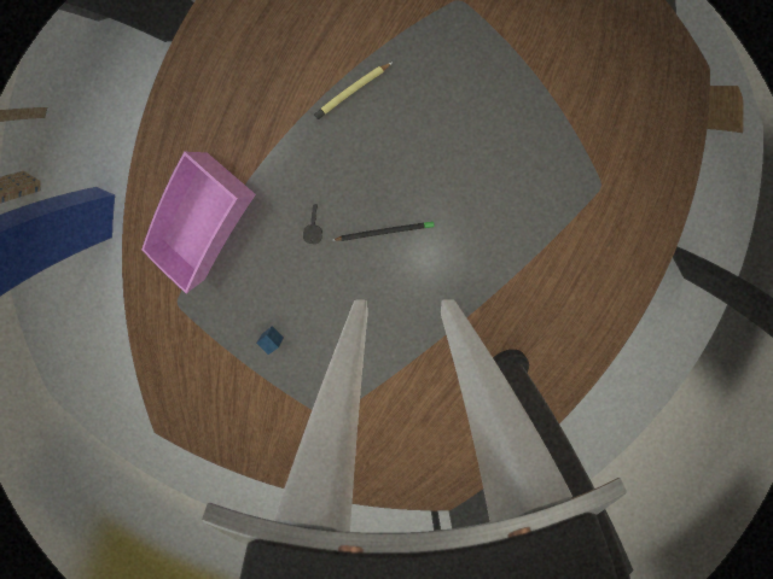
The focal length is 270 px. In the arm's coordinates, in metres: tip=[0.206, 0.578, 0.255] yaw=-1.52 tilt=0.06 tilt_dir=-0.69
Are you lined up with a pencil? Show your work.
Pencil: at (385, 230)
Where the gripper would land: (386, 230)
Offset right in the image ≈ -0.001 m
Offset up in the image ≈ -0.001 m
Image right, in the arm's axes = (cos(yaw), sin(yaw)) = (cos(-1.52), sin(-1.52)) = (0.051, -0.999)
Image up, in the arm's axes = (-sin(yaw), cos(yaw)) = (0.999, 0.051)
Move = offset right * image right + offset up * image up = -0.001 * (0.051, -0.999) + (-0.001) * (0.999, 0.051) = (-0.001, 0.001) m
Target = tip + move = (0.206, 0.578) + (-0.001, 0.001) = (0.205, 0.579) m
Length of the move = sqrt((-0.001)^2 + 0.001^2) = 0.001 m
Lined up (within 0.02 m)? 0.001 < 0.02, so yes
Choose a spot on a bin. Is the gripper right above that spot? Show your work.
Bin: at (195, 218)
Where the gripper would land: (386, 230)
Offset right in the image ≈ -0.291 m
Offset up in the image ≈ 0.037 m
Image right, in the arm's axes = (cos(yaw), sin(yaw)) = (cos(-1.52), sin(-1.52)) = (0.051, -0.999)
Image up, in the arm's axes = (-sin(yaw), cos(yaw)) = (0.999, 0.051)
Move = offset right * image right + offset up * image up = -0.291 * (0.051, -0.999) + 0.037 * (0.999, 0.051) = (0.022, 0.293) m
Target = tip + move = (0.206, 0.578) + (0.022, 0.293) = (0.228, 0.871) m
Length of the move = sqrt(0.022^2 + 0.293^2) = 0.294 m
Lined up (within 0.02 m)? 0.294 >= 0.02, so no
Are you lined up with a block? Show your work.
Block: at (269, 340)
Where the gripper would land: (386, 230)
Offset right in the image ≈ -0.183 m
Offset up in the image ≈ -0.159 m
Image right, in the arm's axes = (cos(yaw), sin(yaw)) = (cos(-1.52), sin(-1.52)) = (0.051, -0.999)
Image up, in the arm's axes = (-sin(yaw), cos(yaw)) = (0.999, 0.051)
Move = offset right * image right + offset up * image up = -0.183 * (0.051, -0.999) + (-0.159) * (0.999, 0.051) = (-0.168, 0.175) m
Target = tip + move = (0.206, 0.578) + (-0.168, 0.175) = (0.038, 0.753) m
Length of the move = sqrt((-0.168)^2 + 0.175^2) = 0.243 m
Lined up (within 0.02 m)? 0.243 >= 0.02, so no
